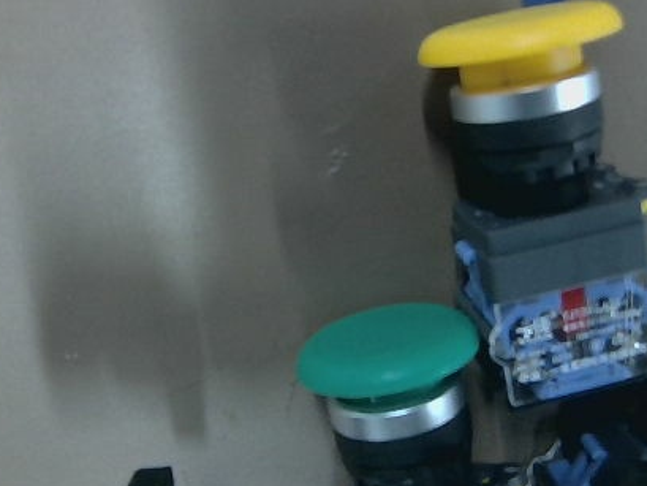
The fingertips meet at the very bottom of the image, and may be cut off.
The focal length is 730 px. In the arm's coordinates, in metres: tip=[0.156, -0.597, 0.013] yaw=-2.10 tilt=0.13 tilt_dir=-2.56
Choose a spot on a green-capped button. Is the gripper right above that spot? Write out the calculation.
Green-capped button: at (385, 350)
Where the gripper would land: (391, 481)
Offset right in the image ≈ -0.002 m
Offset up in the image ≈ 0.033 m
Image right, in the arm's axes = (cos(yaw), sin(yaw)) = (cos(-2.10), sin(-2.10)) = (-0.505, -0.863)
Image up, in the arm's axes = (-sin(yaw), cos(yaw)) = (0.863, -0.505)
Move = offset right × image right + offset up × image up = -0.002 × (-0.505, -0.863) + 0.033 × (0.863, -0.505) = (0.029, -0.015) m
Goal = tip + move = (0.156, -0.597) + (0.029, -0.015) = (0.185, -0.612) m
Distance to move = √(0.029² + (-0.015)²) = 0.033 m
Lined up (within 0.02 m)? 0.033 ≥ 0.02, so no
